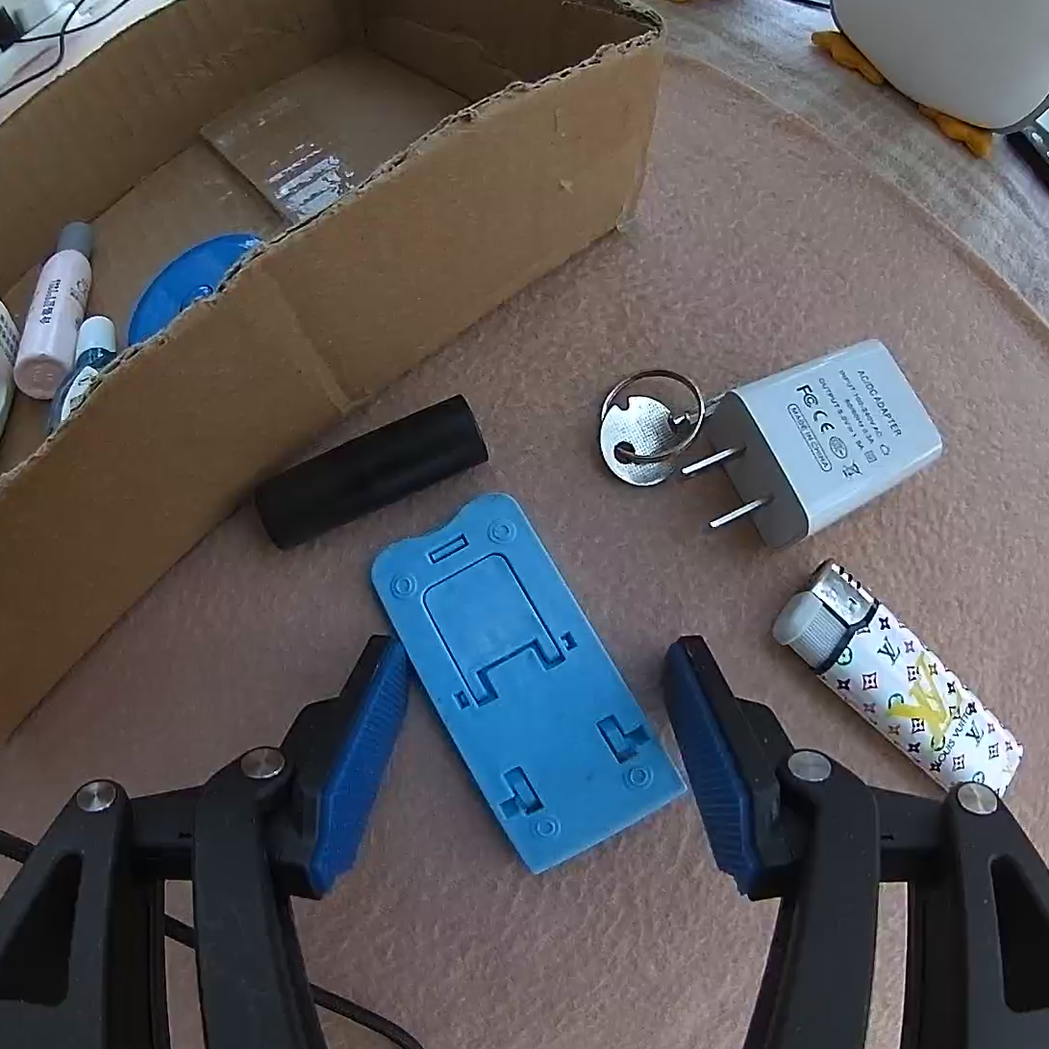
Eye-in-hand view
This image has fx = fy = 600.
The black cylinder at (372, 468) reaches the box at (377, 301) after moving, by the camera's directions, 4 mm right, 32 mm up and 16 mm back.
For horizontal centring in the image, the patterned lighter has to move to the left.
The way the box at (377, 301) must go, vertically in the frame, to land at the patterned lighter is down.
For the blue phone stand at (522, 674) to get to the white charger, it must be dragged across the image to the right.
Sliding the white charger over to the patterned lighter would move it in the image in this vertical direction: down.
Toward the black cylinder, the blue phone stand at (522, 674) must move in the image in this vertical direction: up.
